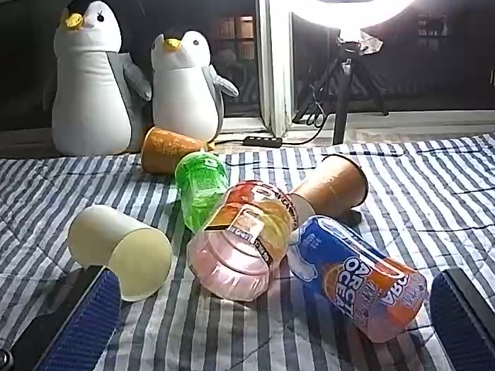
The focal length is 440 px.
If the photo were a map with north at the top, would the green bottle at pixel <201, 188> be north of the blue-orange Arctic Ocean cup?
yes
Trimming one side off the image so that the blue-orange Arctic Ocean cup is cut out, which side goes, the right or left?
right
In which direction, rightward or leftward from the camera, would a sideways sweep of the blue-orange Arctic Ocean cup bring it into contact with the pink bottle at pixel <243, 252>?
leftward
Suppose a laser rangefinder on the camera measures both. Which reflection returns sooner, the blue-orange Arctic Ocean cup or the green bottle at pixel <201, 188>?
the blue-orange Arctic Ocean cup
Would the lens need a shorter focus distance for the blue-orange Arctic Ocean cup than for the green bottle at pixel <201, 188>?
yes
